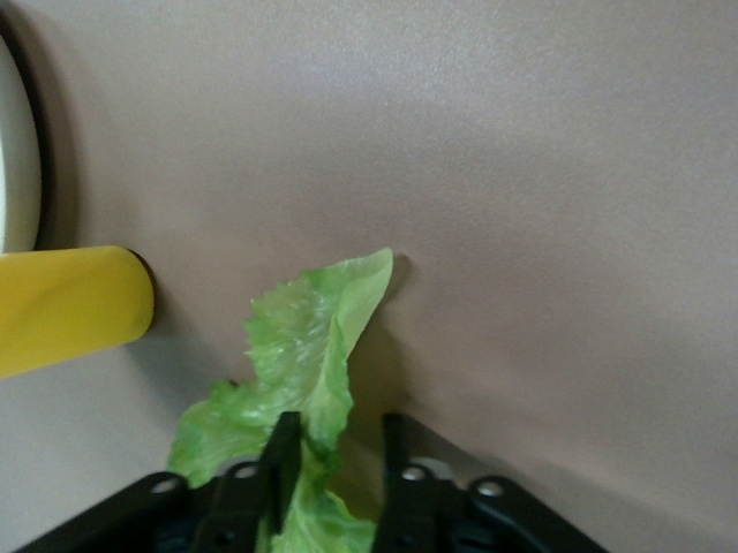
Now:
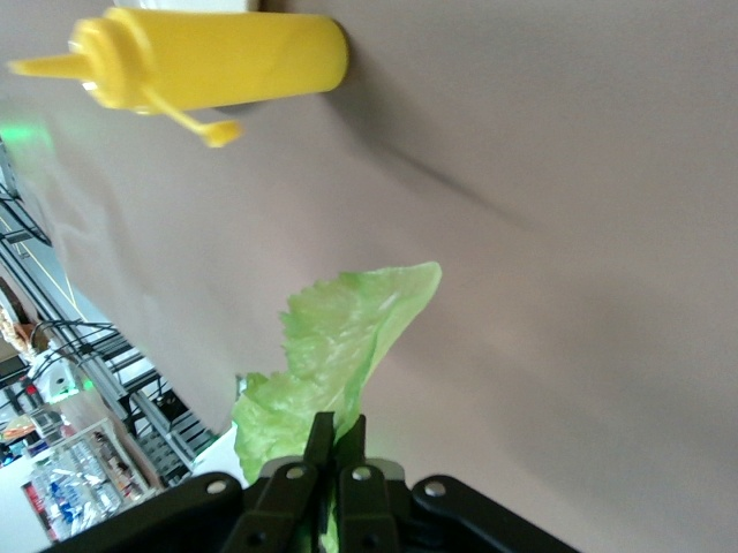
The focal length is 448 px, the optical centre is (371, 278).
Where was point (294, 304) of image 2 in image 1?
moved
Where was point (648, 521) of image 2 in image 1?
out of view
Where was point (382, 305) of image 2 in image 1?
moved
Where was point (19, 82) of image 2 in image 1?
out of view
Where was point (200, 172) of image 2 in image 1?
out of view
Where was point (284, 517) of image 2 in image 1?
on the gripper
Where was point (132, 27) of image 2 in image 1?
out of view
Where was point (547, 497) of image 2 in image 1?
out of view
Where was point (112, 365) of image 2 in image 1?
out of view
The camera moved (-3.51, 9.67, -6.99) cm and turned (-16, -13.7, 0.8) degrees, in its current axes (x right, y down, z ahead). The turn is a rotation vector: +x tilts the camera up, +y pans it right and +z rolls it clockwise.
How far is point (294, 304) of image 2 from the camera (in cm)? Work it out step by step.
Same point in image 1: it moved, so can't triangulate
Estimated depth ~ 17.4 cm
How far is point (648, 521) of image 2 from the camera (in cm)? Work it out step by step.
Same point in image 1: out of view, so can't triangulate
Estimated depth ~ 28.3 cm
